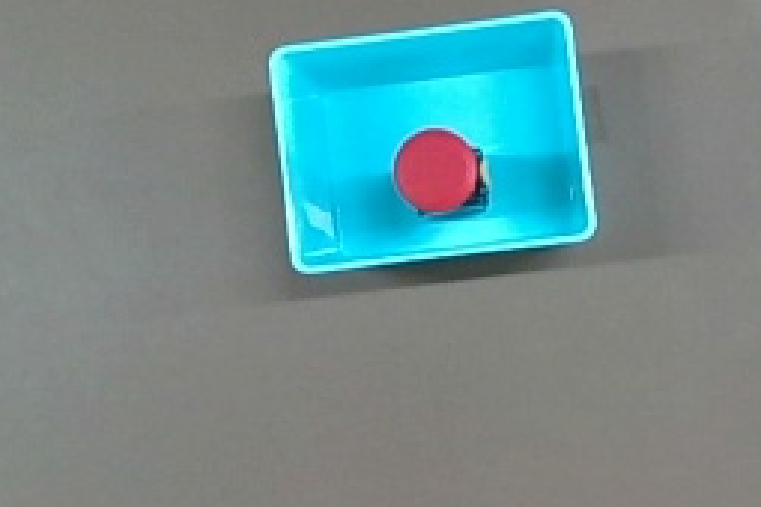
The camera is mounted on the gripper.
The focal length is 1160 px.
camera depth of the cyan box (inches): 24
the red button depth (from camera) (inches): 21
